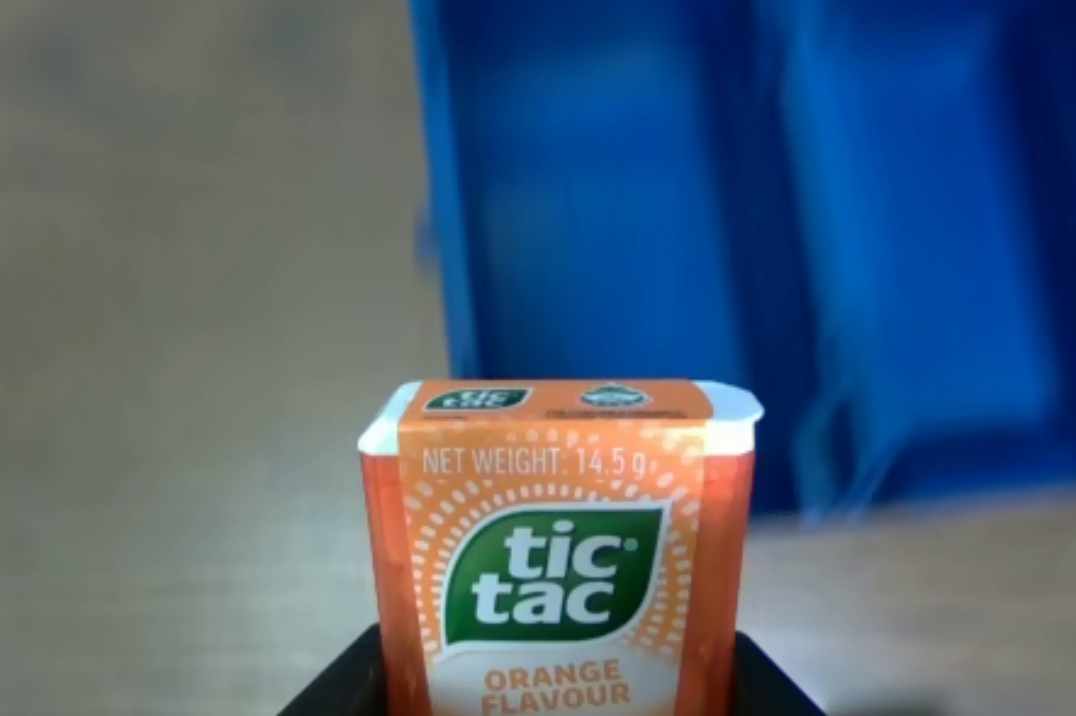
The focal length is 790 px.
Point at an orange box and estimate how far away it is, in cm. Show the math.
Location: (556, 490)
Edge pixels: (378, 601), (736, 601)
Apparent size = 736 - 378 = 358 px
Real size ≈ 3.4 cm
Distance = focal length · real size / apparent size = 790 · 3.4 / 358 = 7.5 cm
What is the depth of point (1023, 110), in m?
0.258
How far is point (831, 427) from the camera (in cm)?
25.7
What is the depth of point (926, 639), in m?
0.254
